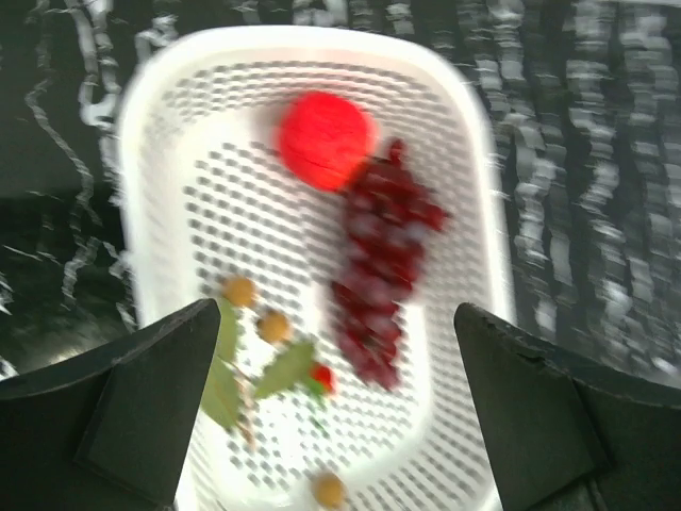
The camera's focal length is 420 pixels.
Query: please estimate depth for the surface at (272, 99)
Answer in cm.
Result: Approximately 30.1 cm.
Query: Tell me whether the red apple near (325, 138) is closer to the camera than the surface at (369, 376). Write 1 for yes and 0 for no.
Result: 1
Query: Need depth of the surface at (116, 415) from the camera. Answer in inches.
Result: Roughly 3.2 in.
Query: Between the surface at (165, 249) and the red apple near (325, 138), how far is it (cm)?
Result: Straight line: 12.9 cm.
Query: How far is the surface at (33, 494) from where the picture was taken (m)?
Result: About 0.064 m from the camera.
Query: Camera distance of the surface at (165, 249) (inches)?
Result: Depth: 10.9 in.
